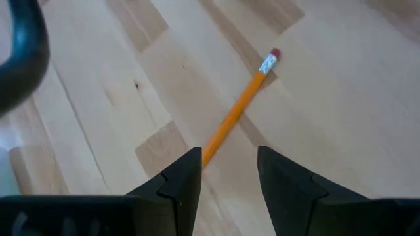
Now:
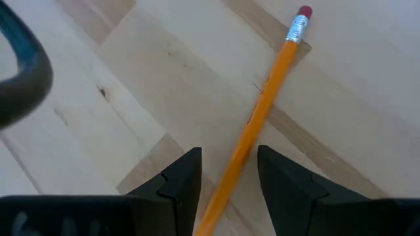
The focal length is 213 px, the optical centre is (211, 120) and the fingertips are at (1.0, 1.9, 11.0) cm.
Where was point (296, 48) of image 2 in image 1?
[264, 77]
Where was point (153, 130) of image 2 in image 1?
[164, 116]
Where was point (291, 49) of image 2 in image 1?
[260, 78]
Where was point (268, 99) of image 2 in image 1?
[239, 109]
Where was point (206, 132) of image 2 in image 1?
[197, 124]
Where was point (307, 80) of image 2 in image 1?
[269, 99]
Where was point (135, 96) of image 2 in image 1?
[156, 92]
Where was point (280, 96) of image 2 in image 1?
[249, 108]
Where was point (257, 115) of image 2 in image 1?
[231, 118]
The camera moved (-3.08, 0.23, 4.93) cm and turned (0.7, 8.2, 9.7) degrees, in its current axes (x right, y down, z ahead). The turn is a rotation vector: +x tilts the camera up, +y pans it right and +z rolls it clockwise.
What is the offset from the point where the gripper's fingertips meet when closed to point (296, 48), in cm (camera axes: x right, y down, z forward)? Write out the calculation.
In image 1: (264, 77)
Lens distortion: small
Without the rotation = (264, 77) rotated by (-0.7, -8.2, -9.7) degrees = (225, 75)
Disparity in x = 225 - 296 = -71 px
Pixels from centre = 225 - 211 = 14 px
Depth = (focal length × move right - pixels from centre × move ahead) / disparity = (213 × (-3.08) - 14 × 4.93) / (-71) = (-656.04 - 69.02) / (-71) = -725.06 / (-71) = 10.2 cm
Right of the camera = (x - centre x) × depth / focal length = (296 - 211) × 10.2 / 213 = 4.1 cm
Down from the camera = (y - centre y) × depth / focal length = (48 - 120) × 10.2 / 213 = -3.4 cm
Offset = (right, down, depth) - fingertips = (4.1, -3.4, 10.2) - (1.0, 1.9, 11.0) = (3.1, -5.3, -0.8) cm
Between the fingers? no
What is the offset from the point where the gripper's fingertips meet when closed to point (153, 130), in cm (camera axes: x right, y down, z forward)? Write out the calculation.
In image 1: (164, 116)
Lens distortion: small
Without the rotation = (164, 116) rotated by (-0.7, -8.2, -9.7) degrees = (131, 129)
Disparity in x = 131 - 153 = -22 px
Pixels from centre = 131 - 211 = -80 px
Depth = (focal length × move right - pixels from centre × move ahead) / disparity = (213 × (-3.08) - (-80) × 4.93) / (-22) = (-656.04 - (-394.4)) / (-22) = -261.64 / (-22) = 11.9 cm
Right of the camera = (x - centre x) × depth / focal length = (153 - 211) × 11.9 / 213 = -3.2 cm
Down from the camera = (y - centre y) × depth / focal length = (130 - 120) × 11.9 / 213 = 0.6 cm
Offset = (right, down, depth) - fingertips = (-3.2, 0.6, 11.9) - (1.0, 1.9, 11.0) = (-4.2, -1.3, 0.9) cm
Between the fingers? maybe
